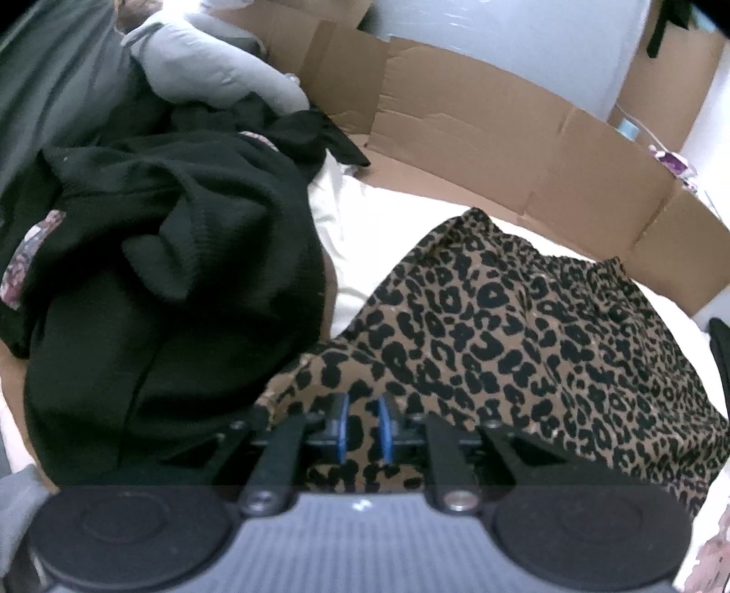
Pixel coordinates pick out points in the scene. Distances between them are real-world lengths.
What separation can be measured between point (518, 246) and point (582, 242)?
211 millimetres

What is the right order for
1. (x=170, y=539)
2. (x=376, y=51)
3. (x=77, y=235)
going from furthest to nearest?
(x=376, y=51) → (x=77, y=235) → (x=170, y=539)

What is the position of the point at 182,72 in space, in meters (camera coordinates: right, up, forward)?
(-0.194, 0.261, 0.256)

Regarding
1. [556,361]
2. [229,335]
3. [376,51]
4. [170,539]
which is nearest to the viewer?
[170,539]

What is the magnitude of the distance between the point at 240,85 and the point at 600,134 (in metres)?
0.47

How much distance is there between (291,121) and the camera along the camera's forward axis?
12.27 inches

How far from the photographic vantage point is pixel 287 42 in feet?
1.32

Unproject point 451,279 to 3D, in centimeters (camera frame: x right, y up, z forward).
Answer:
(8.5, 3.7, 32.6)

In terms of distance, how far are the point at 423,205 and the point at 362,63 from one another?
0.26m

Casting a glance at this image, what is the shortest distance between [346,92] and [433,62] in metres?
0.15

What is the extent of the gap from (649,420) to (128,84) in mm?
671

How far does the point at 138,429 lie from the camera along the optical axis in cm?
12.4

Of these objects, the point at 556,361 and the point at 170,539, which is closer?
the point at 170,539

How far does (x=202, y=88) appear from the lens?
0.28 metres

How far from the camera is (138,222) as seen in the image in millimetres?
128

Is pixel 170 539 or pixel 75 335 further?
pixel 75 335

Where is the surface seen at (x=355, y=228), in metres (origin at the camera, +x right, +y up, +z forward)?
(-0.009, 0.092, 0.347)

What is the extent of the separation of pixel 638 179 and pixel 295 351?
52.0 cm

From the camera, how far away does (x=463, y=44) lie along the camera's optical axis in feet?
1.24

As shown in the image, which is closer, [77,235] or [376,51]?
[77,235]

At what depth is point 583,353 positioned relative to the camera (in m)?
0.28

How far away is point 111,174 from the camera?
124mm

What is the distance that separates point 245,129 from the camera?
0.961ft
